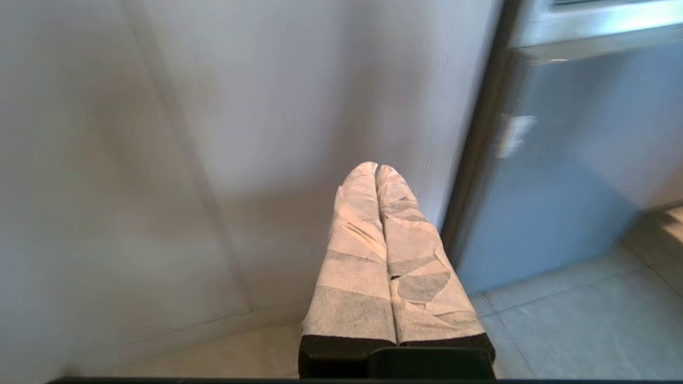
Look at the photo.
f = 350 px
Can you tell how far the white cabinet @ (214, 133) is from the camera? I need it in metres. Digits only. 0.591
Camera-wise, pixel (602, 351) or pixel (629, 141), which is closer? pixel (629, 141)
Pixel (70, 223): less than 1 meter from camera? Yes.
What distance separates pixel (634, 85) from the white cabinet @ (214, 133)? I need it in metres. Digits only. 0.775
